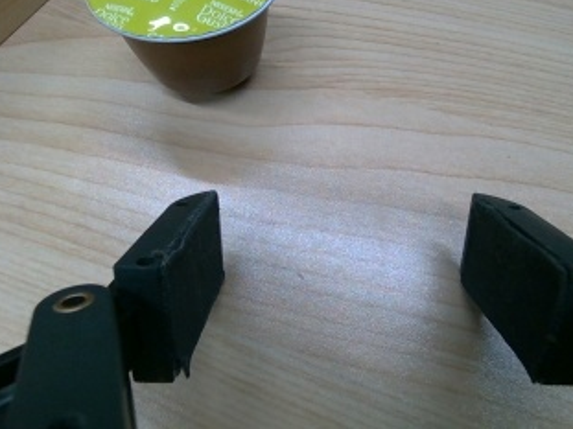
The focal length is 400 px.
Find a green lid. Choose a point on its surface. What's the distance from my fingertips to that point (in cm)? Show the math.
Where the fingertips would meet: at (342, 231), depth ≈ 11.2 cm
Green lid: at (152, 13), depth ≈ 10.0 cm
Ahead = object depth - fingertip depth = 10.0 - 11.2 = -1.2 cm
Right of the fingertips ≈ -4.9 cm
Down from the fingertips ≈ -5.5 cm
Total distance = √(ahead² + right² + down²) = √((-1.2)² + (-4.9)² + (-5.5)²) = 7.5 cm
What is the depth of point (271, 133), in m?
0.13
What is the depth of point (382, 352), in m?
0.10
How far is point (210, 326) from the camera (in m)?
0.10
